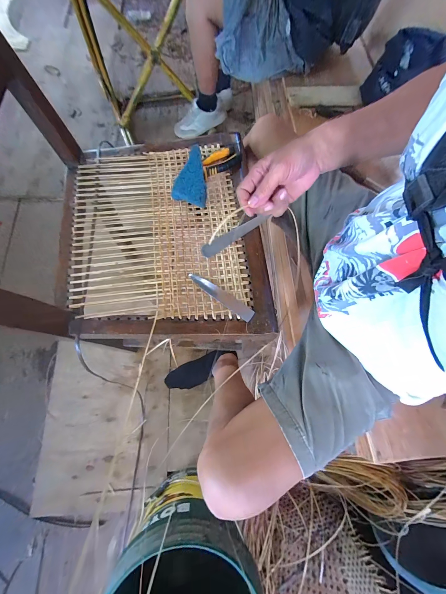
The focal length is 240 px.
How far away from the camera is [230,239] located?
47.6 centimetres

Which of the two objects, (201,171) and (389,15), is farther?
(389,15)

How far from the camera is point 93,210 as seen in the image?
494 mm

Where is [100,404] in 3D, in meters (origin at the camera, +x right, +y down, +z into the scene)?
(-0.403, 0.352, 0.776)

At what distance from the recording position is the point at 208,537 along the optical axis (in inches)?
17.38

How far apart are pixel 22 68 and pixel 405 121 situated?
0.634 m

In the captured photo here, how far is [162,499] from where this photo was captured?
0.589m

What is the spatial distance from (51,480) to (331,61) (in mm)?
1639

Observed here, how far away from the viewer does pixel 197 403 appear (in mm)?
774

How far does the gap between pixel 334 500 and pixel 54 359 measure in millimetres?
957

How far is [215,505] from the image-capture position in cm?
32.8

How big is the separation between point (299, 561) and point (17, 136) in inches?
71.43

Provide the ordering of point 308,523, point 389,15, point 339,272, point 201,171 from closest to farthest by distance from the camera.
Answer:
point 339,272 < point 201,171 < point 308,523 < point 389,15

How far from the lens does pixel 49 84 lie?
1187 millimetres

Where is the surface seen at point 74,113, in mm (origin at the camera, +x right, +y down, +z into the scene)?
(-723, -891, 1148)

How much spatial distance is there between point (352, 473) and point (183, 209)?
711 millimetres

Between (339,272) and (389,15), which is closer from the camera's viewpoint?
(339,272)

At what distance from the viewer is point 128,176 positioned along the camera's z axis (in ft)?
1.720

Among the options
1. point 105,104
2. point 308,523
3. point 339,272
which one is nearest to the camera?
point 339,272

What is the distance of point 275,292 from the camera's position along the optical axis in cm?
89.4

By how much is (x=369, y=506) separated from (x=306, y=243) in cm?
63.5

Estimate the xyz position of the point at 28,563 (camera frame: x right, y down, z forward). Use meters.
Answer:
(-0.538, 0.738, 0.653)

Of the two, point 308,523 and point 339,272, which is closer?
point 339,272
